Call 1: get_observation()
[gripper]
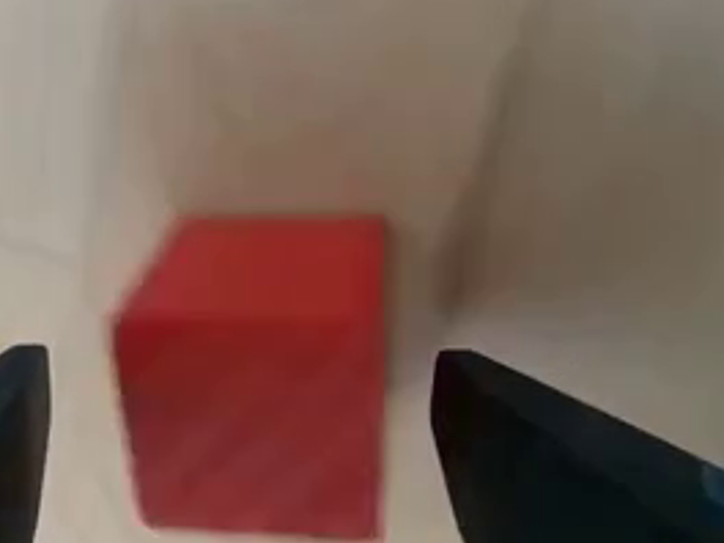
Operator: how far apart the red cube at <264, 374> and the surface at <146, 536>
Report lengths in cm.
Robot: 6.6
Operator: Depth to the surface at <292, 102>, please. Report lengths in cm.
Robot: 11.2
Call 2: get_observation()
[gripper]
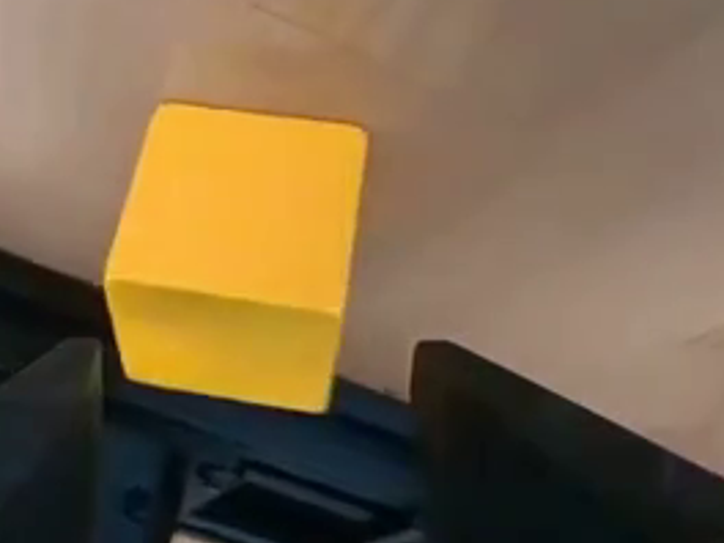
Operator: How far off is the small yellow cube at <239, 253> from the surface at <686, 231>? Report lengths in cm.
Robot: 6.3
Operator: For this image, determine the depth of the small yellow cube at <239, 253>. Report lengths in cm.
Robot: 10.5
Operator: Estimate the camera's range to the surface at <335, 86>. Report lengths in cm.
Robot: 11.4
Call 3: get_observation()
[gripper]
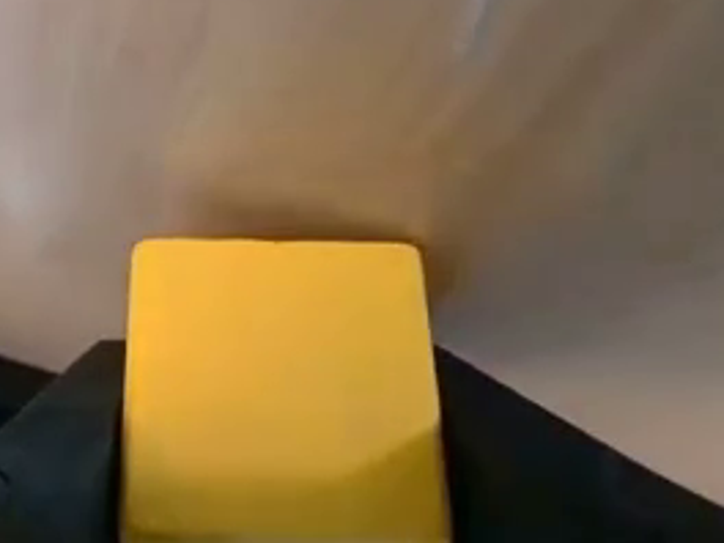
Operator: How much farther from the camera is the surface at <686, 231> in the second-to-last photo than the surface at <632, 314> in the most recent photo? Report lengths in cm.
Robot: 3.1
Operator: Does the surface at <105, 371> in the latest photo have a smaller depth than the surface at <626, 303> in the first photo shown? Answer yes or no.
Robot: Yes
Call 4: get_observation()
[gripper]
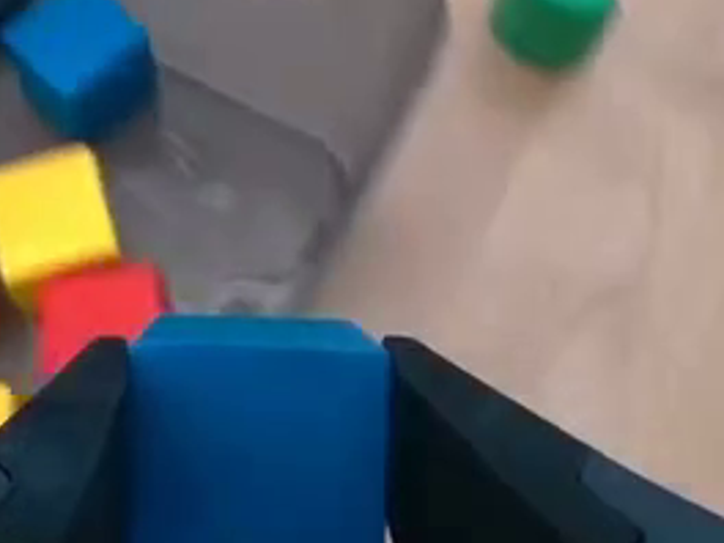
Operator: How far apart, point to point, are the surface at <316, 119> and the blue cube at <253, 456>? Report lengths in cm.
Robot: 17.7
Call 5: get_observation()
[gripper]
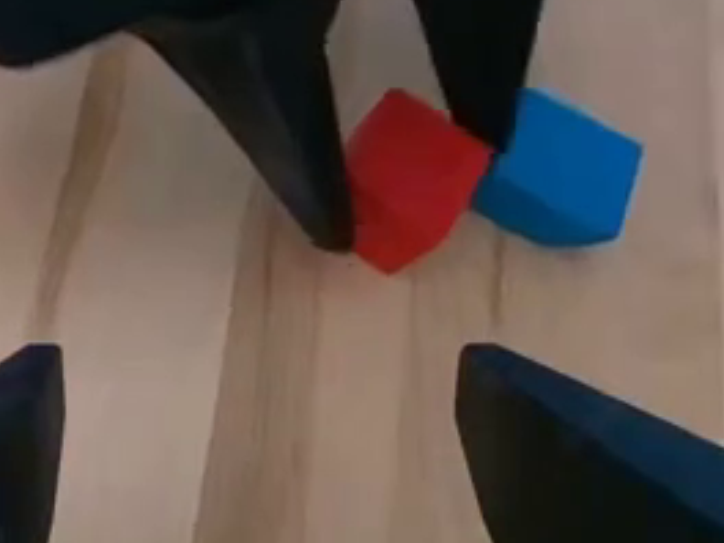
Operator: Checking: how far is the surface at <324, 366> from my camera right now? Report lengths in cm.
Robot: 22.5
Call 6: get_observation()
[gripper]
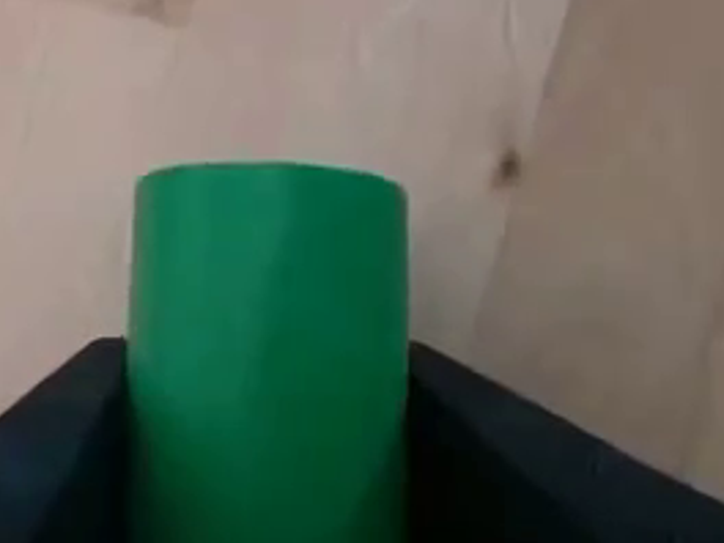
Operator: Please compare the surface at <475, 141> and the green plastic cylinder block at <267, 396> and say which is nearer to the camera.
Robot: green plastic cylinder block at <267, 396>
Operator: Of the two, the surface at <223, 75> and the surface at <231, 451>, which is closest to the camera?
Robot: surface at <231, 451>
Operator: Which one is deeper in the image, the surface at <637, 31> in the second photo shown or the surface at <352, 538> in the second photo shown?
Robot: surface at <352, 538> in the second photo shown
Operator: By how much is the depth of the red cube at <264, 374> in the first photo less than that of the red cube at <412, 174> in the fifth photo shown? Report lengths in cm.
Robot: 12.2
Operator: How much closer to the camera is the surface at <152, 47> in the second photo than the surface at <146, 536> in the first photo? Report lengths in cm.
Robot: 3.4
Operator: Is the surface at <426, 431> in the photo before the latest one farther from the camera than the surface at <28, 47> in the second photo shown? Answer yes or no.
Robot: Yes
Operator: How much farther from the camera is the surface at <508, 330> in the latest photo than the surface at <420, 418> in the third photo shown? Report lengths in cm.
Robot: 2.1
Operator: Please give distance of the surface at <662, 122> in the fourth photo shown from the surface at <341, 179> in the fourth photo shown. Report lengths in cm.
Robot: 9.4
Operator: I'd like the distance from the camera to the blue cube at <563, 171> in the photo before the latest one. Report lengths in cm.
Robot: 24.2
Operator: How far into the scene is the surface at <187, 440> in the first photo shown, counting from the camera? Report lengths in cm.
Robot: 9.6
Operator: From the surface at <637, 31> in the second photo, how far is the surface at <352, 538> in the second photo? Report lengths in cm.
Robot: 12.6
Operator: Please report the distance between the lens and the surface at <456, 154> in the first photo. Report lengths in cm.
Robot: 11.4
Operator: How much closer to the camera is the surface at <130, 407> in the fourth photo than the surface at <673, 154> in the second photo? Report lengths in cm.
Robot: 2.4
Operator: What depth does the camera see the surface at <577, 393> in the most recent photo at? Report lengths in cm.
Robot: 10.6
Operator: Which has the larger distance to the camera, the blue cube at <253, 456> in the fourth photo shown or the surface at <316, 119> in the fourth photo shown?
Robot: surface at <316, 119> in the fourth photo shown
